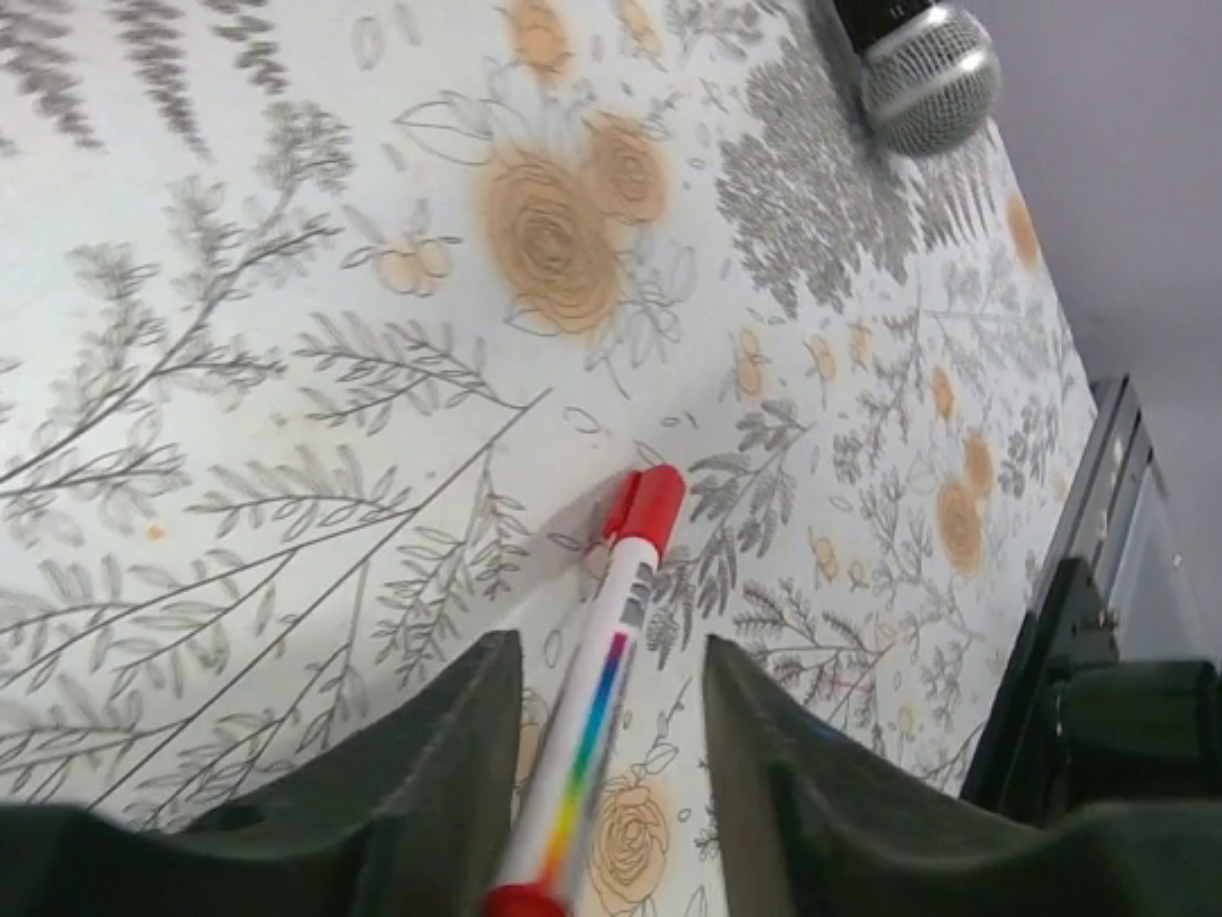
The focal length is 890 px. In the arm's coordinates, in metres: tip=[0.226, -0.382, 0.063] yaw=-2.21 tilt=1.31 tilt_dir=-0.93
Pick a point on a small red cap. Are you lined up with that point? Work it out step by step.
Small red cap: at (525, 915)
Where the gripper would land if it went straight down: (610, 657)
Error right in the image ≈ -0.035 m
Error up in the image ≈ -0.037 m
Image right, in the arm's axes = (cos(yaw), sin(yaw)) = (cos(-2.21), sin(-2.21)) = (-0.597, -0.803)
Image up, in the arm's axes = (-sin(yaw), cos(yaw)) = (0.803, -0.597)
Move = error right · image right + error up · image up = -0.035 · (-0.597, -0.803) + (-0.037) · (0.803, -0.597) = (-0.009, 0.050) m
Goal = tip + move = (0.226, -0.382) + (-0.009, 0.050) = (0.217, -0.332) m
Distance to move = √((-0.009)² + 0.050²) = 0.051 m
Lined up (within 0.02 m)? 0.051 ≥ 0.02, so no
